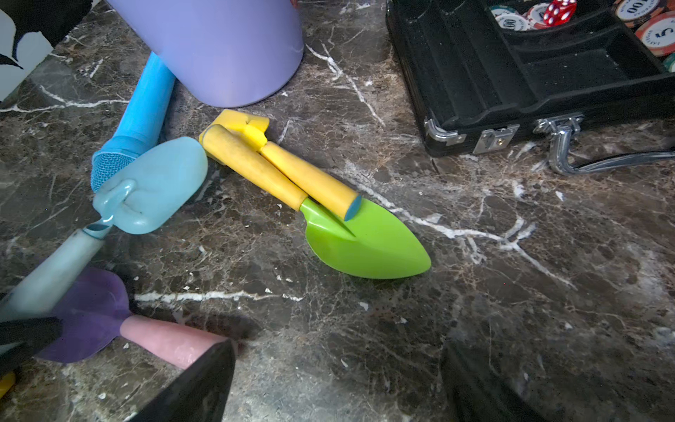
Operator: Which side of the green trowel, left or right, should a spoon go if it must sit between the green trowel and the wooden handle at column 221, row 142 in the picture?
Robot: Left
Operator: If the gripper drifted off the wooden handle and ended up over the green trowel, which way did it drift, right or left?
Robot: Right
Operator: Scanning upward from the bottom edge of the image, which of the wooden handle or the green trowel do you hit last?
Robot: The wooden handle
